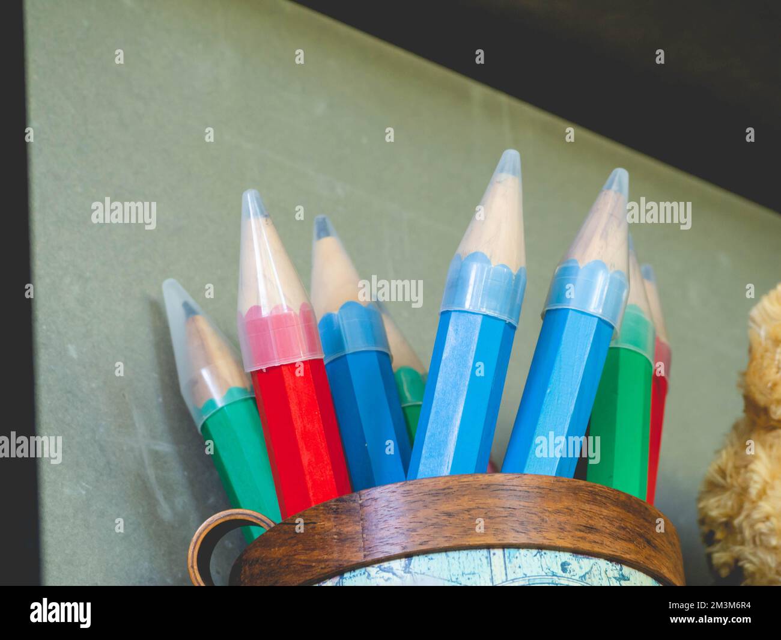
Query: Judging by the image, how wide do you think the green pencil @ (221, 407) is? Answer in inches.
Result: About 0.7in
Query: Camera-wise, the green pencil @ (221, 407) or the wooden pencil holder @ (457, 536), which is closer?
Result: The wooden pencil holder
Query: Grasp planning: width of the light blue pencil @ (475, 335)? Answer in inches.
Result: About 0.7in
